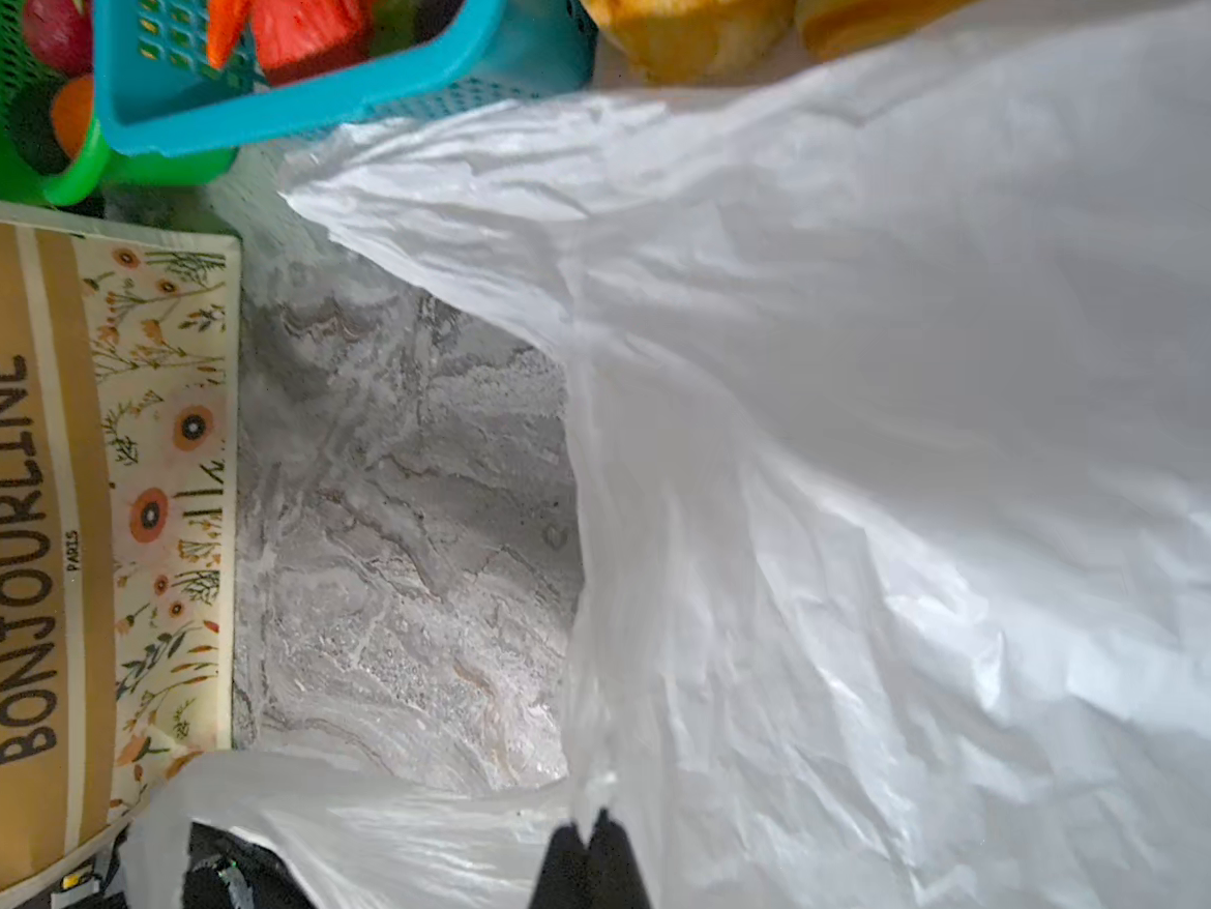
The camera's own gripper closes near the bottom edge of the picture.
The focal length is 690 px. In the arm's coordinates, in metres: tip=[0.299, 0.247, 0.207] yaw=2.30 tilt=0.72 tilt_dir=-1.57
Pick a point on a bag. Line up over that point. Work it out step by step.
Bag: pixel (61, 338)
Where the gripper would land: (870, 606)
Error right in the image ≈ -0.415 m
Error up in the image ≈ 0.117 m
Image right, in the arm's axes = (cos(yaw), sin(yaw)) = (cos(2.30), sin(2.30)) = (-0.666, 0.746)
Image up, in the arm's axes = (-sin(yaw), cos(yaw)) = (-0.746, -0.666)
Move = error right · image right + error up · image up = -0.415 · (-0.666, 0.746) + 0.117 · (-0.746, -0.666) = (0.189, -0.388) m
New position = tip + move = (0.299, 0.247) + (0.189, -0.388) = (0.488, -0.141) m
Length of the move = √(0.189² + (-0.388)²) = 0.432 m
Lined up before moving (within 0.02 m)? 0.432 ≥ 0.02, so no
